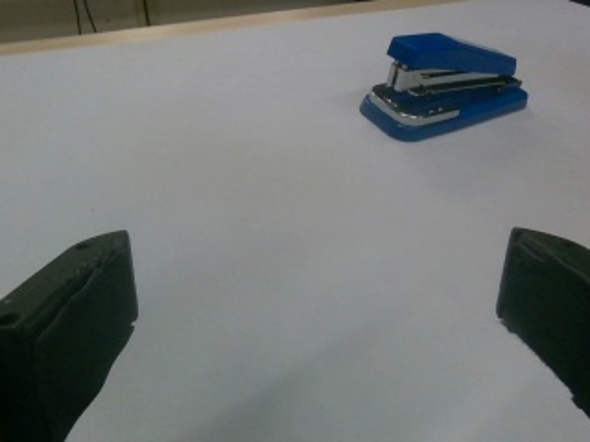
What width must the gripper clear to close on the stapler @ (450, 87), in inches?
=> 2.7 inches
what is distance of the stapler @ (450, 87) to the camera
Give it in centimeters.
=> 28.2 centimeters
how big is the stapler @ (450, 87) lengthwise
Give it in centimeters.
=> 11.7 centimeters
